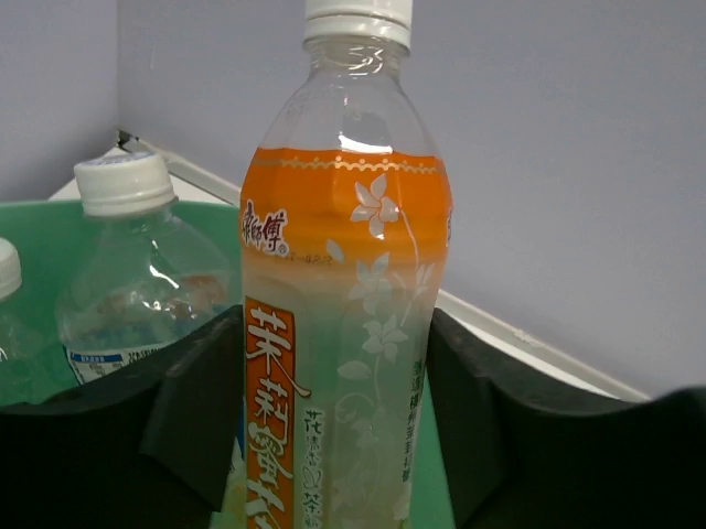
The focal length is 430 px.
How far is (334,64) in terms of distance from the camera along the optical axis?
0.123m

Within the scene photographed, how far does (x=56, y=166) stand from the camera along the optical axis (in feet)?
1.593

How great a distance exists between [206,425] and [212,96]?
0.488 metres

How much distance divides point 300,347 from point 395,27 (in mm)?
93

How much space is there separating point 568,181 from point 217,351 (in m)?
0.465

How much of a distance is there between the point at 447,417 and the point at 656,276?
53.7 cm

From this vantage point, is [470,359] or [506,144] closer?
[470,359]

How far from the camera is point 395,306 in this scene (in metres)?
0.119

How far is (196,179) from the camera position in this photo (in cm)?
57.0

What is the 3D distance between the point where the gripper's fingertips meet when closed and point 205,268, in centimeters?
5.7

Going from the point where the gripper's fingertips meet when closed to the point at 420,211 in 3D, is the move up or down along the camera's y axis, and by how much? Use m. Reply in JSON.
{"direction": "up", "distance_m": 0.032}

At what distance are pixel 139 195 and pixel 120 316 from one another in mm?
44

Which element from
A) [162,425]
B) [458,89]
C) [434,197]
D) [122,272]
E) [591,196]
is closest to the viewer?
[162,425]

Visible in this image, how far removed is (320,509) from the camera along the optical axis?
0.133 m

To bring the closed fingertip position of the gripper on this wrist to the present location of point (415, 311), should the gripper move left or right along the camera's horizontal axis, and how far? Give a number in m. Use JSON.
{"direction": "right", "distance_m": 0.023}

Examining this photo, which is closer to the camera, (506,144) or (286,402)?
(286,402)

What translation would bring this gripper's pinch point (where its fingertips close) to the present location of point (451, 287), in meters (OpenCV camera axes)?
(0.144, 0.007, 0.474)

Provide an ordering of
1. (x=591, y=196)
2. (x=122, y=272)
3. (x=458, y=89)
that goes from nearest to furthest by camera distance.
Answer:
(x=122, y=272), (x=458, y=89), (x=591, y=196)

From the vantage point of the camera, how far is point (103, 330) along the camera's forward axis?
0.496 ft

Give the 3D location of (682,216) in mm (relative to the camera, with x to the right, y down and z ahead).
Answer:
(358, -60, 469)

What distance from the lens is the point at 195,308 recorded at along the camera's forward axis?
159 mm

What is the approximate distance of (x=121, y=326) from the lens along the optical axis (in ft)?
0.500

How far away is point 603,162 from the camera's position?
0.449m

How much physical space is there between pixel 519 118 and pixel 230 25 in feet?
1.031

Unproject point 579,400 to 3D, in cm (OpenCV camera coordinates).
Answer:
(3.7, 2.1, 7.1)

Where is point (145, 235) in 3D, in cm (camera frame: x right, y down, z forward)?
(-7.9, -1.3, 16.1)

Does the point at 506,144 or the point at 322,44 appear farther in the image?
the point at 506,144
